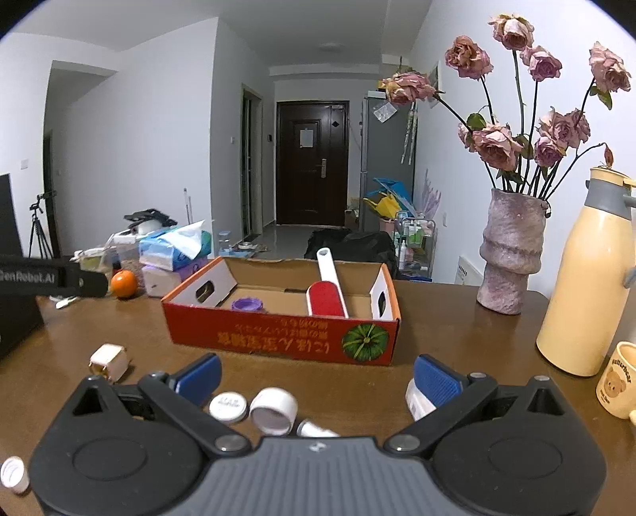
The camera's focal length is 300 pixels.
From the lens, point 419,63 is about 2.18 metres away.
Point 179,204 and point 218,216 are 0.43 metres apart.
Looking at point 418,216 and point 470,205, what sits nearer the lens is point 470,205.
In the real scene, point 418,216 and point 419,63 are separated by 1.65 metres, point to point.
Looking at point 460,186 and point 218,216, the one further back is point 218,216.
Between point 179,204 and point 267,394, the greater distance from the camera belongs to point 179,204.
